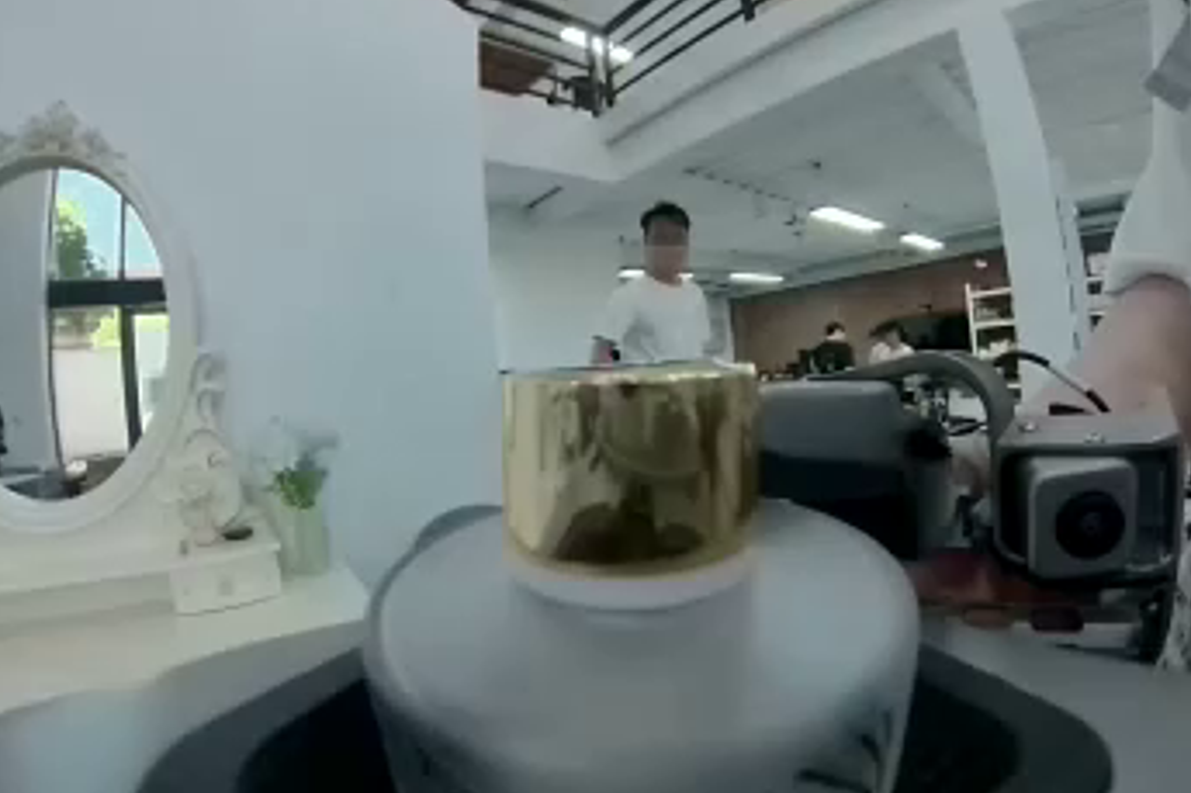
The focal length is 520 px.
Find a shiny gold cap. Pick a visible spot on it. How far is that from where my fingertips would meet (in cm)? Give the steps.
Where the fingertips would meet: at (675, 599), depth ~ 11.0 cm
Shiny gold cap: at (628, 469), depth ~ 7.8 cm
Ahead = object depth - fingertip depth = 7.8 - 11.0 = -3.2 cm
Right of the fingertips ~ -1.0 cm
Down from the fingertips ~ -3.7 cm
Straight-line distance = sqrt(ahead**2 + right**2 + down**2) = sqrt((-3.2)**2 + (-1.0)**2 + (-3.7)**2) = 5.0 cm
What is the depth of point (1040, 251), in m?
1.794
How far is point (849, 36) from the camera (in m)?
2.249
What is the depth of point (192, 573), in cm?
63.6
